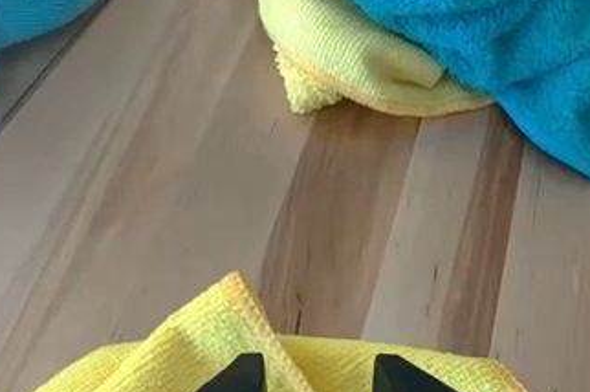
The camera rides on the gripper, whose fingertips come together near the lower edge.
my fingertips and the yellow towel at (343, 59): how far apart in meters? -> 0.165
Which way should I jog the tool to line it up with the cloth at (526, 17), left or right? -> right
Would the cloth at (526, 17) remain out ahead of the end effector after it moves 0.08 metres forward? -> yes
